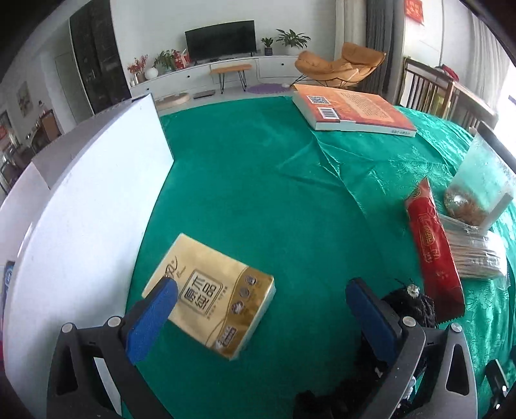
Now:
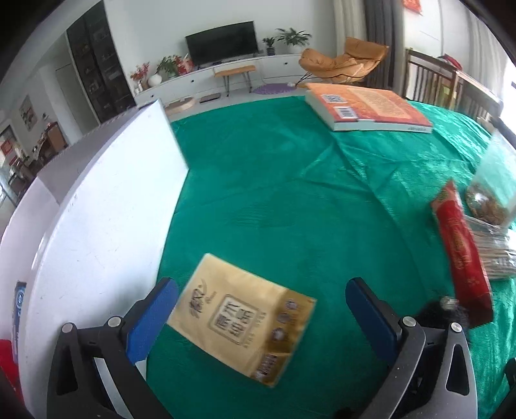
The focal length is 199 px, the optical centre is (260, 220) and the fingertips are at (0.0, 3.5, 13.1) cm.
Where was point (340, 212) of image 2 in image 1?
[310, 203]
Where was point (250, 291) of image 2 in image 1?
[215, 267]
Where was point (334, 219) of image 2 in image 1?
[303, 209]
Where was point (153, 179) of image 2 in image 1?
[138, 167]
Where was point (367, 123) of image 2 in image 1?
[349, 124]
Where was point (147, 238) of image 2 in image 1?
[130, 221]
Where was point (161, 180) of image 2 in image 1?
[146, 169]
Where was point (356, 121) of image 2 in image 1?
[338, 122]
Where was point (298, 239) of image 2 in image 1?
[266, 225]
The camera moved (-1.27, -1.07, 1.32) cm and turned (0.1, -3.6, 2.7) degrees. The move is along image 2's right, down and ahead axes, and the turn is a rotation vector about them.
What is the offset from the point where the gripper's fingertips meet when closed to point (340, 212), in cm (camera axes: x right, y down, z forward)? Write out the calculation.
In image 1: (310, 203)
Lens distortion: too large to triangulate
Estimated depth ≈ 15.7 cm
Right of the camera ≈ 6.6 cm
Down from the camera ≈ -0.7 cm
Offset = (right, down, depth) - fingertips = (6.6, -0.7, 15.7) - (0.0, 3.5, 13.1) = (6.6, -4.2, 2.6) cm
Between the fingers? no
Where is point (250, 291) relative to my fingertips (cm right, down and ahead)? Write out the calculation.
In image 1: (215, 267)
Lens distortion: small
Corrected for the turn = (215, 267) rotated by (-0.1, 3.6, -2.7) degrees = (230, 269)
Shift in y = 269 - 291 = -22 px
Pixels from centre = 269 - 220 = 49 px
Depth = (focal length · move down - pixels from centre · move ahead) / shift = (199 · (-1.07) - 49 · 1.32) / (-22) = (-212.93 - 64.68) / (-22) = -277.61 / (-22) = 12.6 cm
Right of the camera ≈ -0.7 cm
Down from the camera ≈ 4.7 cm
Offset = (right, down, depth) - fingertips = (-0.7, 4.7, 12.6) - (0.0, 3.5, 13.1) = (-0.7, 1.2, -0.5) cm
Between the fingers? maybe
